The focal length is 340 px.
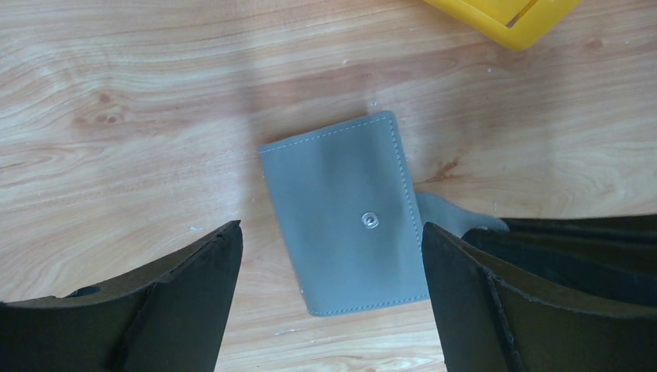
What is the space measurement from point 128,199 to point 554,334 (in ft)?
0.67

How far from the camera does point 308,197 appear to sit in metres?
0.18

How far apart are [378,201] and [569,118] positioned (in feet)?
0.43

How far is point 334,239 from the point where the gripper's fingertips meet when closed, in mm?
36

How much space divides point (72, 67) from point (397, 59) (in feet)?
0.56

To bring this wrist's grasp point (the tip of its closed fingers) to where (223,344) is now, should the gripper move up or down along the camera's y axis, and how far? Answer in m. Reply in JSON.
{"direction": "down", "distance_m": 0.083}

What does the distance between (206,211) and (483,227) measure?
0.15 metres

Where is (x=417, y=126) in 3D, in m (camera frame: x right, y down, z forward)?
(0.048, -0.036, 0.194)

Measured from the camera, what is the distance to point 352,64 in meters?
0.18

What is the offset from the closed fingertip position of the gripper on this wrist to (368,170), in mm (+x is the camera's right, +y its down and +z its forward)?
(19, -27, 25)

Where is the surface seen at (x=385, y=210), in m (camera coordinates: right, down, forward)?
(0.027, 0.011, 0.179)

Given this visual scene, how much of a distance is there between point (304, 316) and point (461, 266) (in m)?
0.14

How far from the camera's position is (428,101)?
0.19 metres

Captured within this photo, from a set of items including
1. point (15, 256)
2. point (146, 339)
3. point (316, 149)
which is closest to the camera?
point (146, 339)

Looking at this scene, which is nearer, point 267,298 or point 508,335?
point 508,335

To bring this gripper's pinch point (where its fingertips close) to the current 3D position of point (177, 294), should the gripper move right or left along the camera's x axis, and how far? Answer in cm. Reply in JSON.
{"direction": "left", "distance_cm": 3.9}

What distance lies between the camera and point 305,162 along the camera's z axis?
17.2 centimetres

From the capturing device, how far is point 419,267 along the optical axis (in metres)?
0.18

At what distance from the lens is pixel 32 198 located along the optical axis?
18.6cm

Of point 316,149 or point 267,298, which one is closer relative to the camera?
point 316,149

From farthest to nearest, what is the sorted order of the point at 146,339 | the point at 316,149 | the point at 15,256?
the point at 15,256 > the point at 316,149 > the point at 146,339

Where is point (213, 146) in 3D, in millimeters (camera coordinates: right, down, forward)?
(-68, -24, 187)

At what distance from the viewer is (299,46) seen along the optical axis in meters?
0.18

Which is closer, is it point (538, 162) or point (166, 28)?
point (166, 28)

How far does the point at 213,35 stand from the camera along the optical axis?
0.17 metres

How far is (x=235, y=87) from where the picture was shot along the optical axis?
0.18 m

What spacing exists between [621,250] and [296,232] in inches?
5.40
